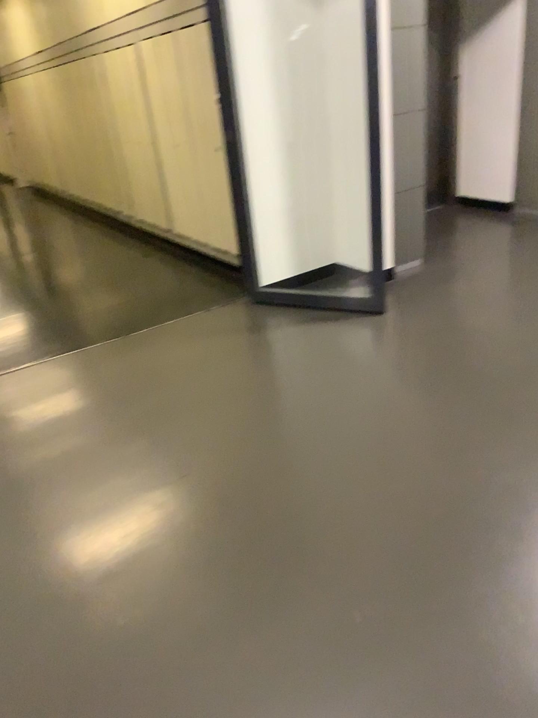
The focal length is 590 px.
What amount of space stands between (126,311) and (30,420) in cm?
144

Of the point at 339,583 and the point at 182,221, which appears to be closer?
the point at 339,583

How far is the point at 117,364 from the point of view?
3.46 metres

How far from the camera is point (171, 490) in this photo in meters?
2.33

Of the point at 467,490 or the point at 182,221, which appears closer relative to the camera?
the point at 467,490

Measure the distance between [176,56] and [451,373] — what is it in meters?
3.06

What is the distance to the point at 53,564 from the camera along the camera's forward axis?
6.67 ft

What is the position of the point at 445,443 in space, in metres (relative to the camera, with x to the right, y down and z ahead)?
(0.72, 0.37, 2.40)

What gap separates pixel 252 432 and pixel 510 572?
123cm

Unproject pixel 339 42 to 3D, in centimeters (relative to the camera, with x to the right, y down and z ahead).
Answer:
(45, -193, 370)

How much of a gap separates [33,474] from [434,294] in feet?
8.62

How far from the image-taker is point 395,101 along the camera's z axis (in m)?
3.31

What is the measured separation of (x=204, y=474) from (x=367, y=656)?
103cm

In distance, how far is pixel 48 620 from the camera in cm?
182

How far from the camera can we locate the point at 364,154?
3969 millimetres

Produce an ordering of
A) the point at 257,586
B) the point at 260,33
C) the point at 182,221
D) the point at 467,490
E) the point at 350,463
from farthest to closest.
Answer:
1. the point at 182,221
2. the point at 260,33
3. the point at 350,463
4. the point at 467,490
5. the point at 257,586

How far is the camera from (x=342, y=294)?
4047 mm

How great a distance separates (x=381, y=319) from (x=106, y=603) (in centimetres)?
233

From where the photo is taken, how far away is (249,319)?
3.85m

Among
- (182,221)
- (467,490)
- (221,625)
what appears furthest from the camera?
(182,221)

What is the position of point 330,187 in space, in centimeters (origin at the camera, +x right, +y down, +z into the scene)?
(43, -112, 409)

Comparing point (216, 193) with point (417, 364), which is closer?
point (417, 364)

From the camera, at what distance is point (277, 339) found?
11.5ft
